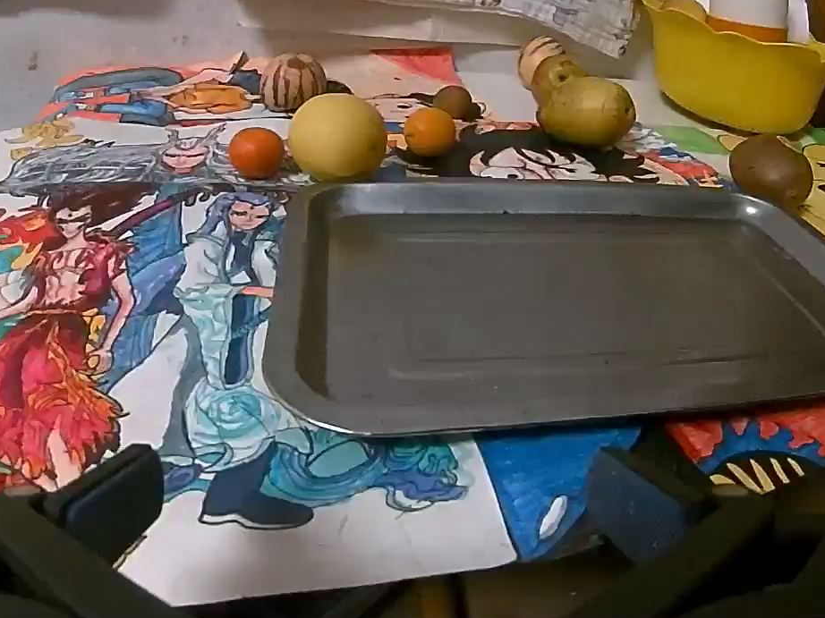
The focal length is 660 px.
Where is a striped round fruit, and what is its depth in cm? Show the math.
Position in the image: (291, 80)
Opposite edges: (263, 97), (319, 63)
Size in pixels = √((319 - 263)² + (97 - 63)²) = 66 px
Physical size ≈ 5.1 cm
Depth = focal length × physical size / size in pixels = 660 × 5.1 / 66 = 51.0 cm
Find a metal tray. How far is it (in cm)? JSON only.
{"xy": [440, 305], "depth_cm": 29.1}
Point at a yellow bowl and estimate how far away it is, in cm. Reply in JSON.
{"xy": [734, 80], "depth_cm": 50.0}
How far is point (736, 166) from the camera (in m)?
0.409
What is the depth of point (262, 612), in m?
0.161
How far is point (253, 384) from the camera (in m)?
0.242
